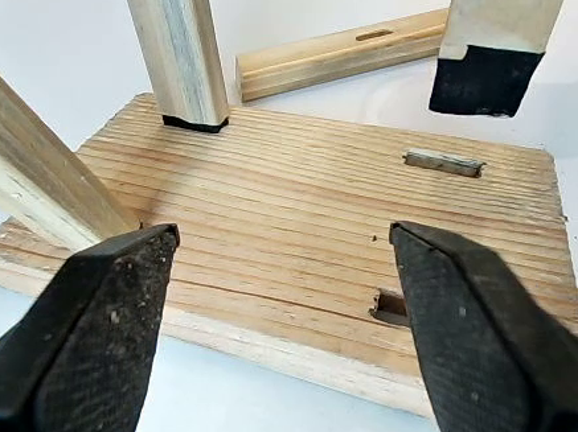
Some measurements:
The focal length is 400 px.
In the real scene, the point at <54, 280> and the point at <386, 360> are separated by 4 in, point to point.
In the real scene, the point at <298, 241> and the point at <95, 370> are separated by 5 in, point to point.
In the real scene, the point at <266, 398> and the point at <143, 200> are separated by 4 in, point to point.
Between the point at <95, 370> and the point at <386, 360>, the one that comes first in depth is the point at <95, 370>.
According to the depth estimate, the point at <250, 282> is 6 in from the camera.
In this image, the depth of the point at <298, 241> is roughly 7 in.
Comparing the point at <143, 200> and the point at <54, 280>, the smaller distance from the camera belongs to the point at <54, 280>.
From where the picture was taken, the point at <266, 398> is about 6 in away.
